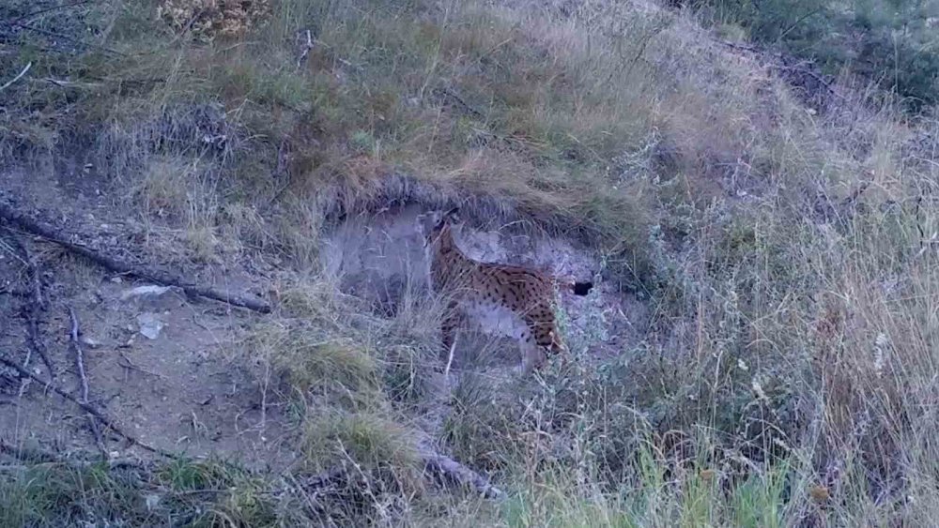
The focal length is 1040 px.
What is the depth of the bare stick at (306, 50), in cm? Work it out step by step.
Edge pixels: (309, 29), (299, 67)
Real span ≈ 26.3 cm
Span in the image = √((309 - 299)² + (67 - 29)²) = 39 px
Distance = focal length · real span / span in the image = 1040 · 26.3 / 39 = 701.3 cm
